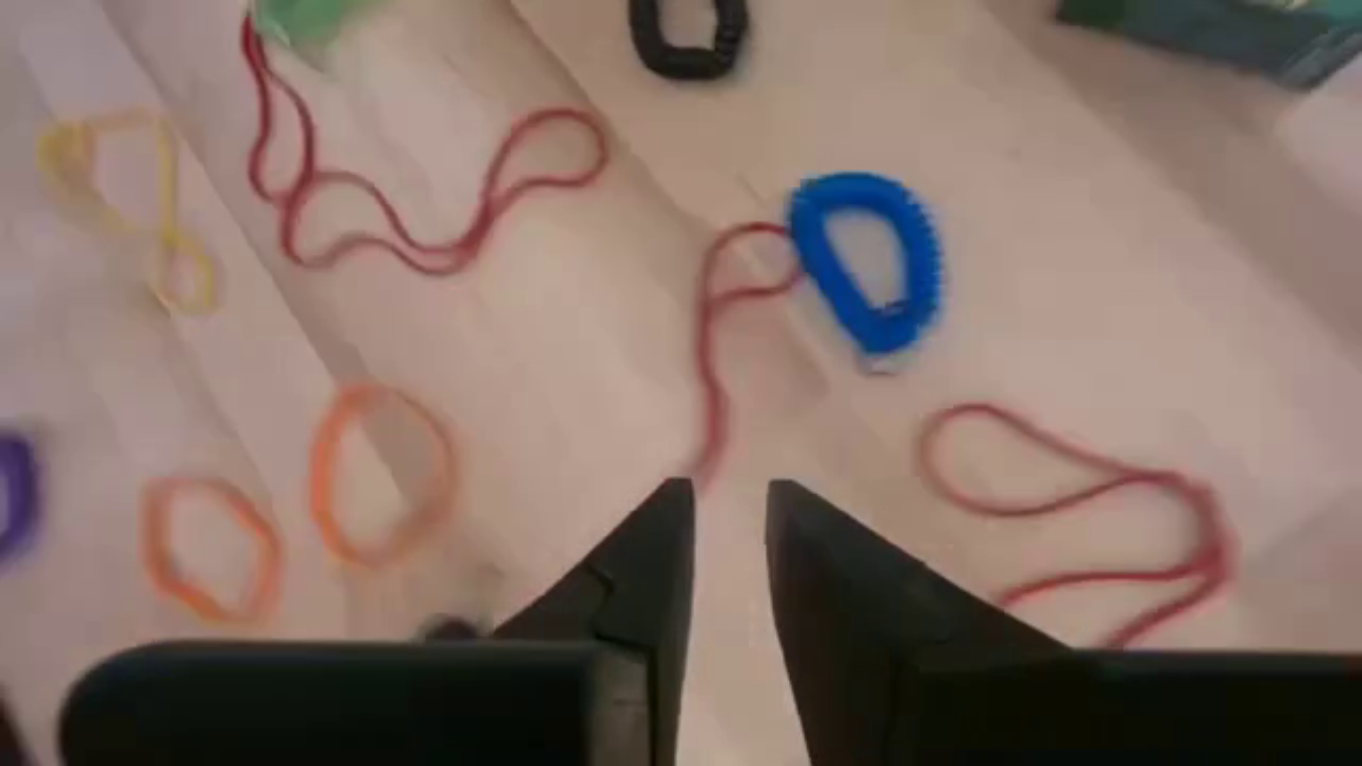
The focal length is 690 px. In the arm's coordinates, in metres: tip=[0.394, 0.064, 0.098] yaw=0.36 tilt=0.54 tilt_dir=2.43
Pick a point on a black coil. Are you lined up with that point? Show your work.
Black coil: pixel (677, 62)
Where the gripper would land: (804, 486)
Gap right in the image ≈ -0.038 m
Gap up in the image ≈ 0.139 m
Image right, in the arm's axes = (cos(yaw), sin(yaw)) = (cos(0.36), sin(0.36)) = (0.936, 0.352)
Image up, in the arm's axes = (-sin(yaw), cos(yaw)) = (-0.352, 0.936)
Move = gap right × image right + gap up × image up = -0.038 × (0.936, 0.352) + 0.139 × (-0.352, 0.936) = (-0.084, 0.117) m
Goal = tip + move = (0.394, 0.064) + (-0.084, 0.117) = (0.310, 0.181) m
Length of the move = √((-0.084)² + 0.117²) = 0.144 m
Lined up (within 0.02 m)? 0.144 ≥ 0.02, so no
